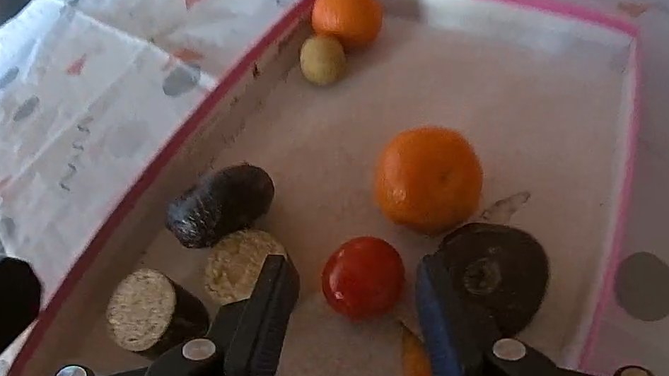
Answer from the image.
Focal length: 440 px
As the camera sees it, on which side, right or left, is the red tomato @ (362, 278) free to be touched without a sideways swipe also catching the dark round fruit @ (492, 280)? Return JSON.
=> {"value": "left"}
If the dark round fruit @ (492, 280) slid into the red tomato @ (362, 278), which way would the red tomato @ (362, 278) get knocked from the camera's view, right or left? Return JSON.
=> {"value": "left"}
